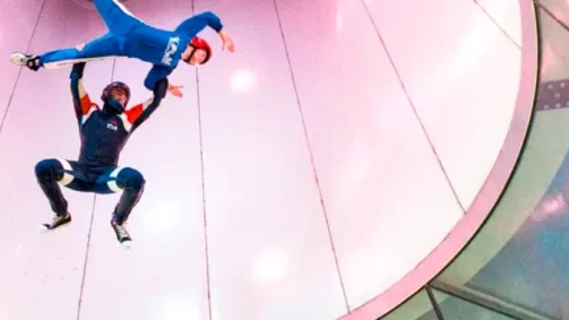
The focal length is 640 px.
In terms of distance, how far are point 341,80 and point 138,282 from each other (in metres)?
2.50

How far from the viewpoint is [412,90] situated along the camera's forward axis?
209 inches

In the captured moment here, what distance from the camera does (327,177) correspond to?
5628 mm

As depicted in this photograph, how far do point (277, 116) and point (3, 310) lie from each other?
2948 millimetres

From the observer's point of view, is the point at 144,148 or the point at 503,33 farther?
the point at 144,148

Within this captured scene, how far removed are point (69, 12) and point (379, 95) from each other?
340 cm

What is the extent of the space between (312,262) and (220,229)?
0.84m

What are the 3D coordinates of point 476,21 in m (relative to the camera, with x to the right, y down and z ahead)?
(1.29, -0.98, 4.89)

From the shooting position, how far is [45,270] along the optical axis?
5234 millimetres

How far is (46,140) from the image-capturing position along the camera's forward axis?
5.61 metres

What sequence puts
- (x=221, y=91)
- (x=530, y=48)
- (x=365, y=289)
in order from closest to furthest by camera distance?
(x=530, y=48) < (x=365, y=289) < (x=221, y=91)

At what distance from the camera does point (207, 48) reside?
3.98 metres

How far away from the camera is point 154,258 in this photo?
5.58 metres

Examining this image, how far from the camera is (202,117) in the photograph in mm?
6108

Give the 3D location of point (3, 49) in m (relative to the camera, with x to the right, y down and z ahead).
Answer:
(-2.60, -1.03, 5.51)

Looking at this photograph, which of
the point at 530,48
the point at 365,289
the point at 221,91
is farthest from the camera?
the point at 221,91

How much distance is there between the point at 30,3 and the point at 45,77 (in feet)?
2.63

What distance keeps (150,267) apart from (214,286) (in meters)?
0.57

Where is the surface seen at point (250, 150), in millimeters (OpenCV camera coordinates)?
(-331, -86, 5909)

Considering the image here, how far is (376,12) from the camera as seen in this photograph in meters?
5.61

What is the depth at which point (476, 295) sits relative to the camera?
449cm

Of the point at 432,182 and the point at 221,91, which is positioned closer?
the point at 432,182

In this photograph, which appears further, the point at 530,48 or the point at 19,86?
the point at 19,86
